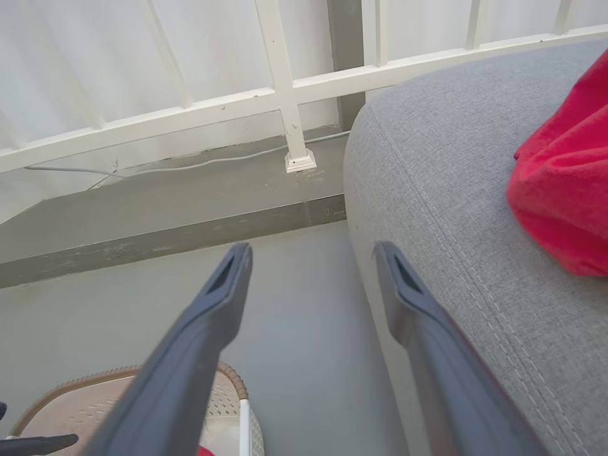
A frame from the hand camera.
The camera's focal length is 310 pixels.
need distance the white railing at pixel [289, 95] to the seat at pixel [467, 190] 50.5 centimetres
Is the distance from the camera to the seat at pixel [467, 190] smaller than the distance from the camera to the raised grey step at pixel [150, 216]? True or false? True
distance from camera to the white railing at pixel [289, 95]? 63.2 centimetres
Kindly provide the distance between the surface at [233, 147] and the raised grey step at pixel [150, 216]. 31.1 centimetres
So how far away from us is the surface at [426, 354] in this picture? 7.1 centimetres
Give me the range from the camera to the surface at [63, 400]. 36.3 centimetres
Which is nearer in depth, the surface at [339, 394] or the surface at [563, 73]? The surface at [563, 73]
